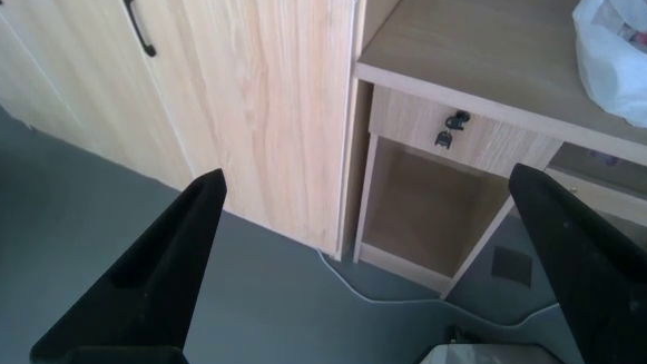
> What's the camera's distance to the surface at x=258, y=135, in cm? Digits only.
79.2
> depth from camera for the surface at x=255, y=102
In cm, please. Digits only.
72.4
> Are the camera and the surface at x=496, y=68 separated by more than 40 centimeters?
Yes
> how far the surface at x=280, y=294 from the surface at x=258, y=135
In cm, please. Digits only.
51.1
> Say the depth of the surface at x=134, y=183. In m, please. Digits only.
1.312
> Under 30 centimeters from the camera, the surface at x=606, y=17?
No
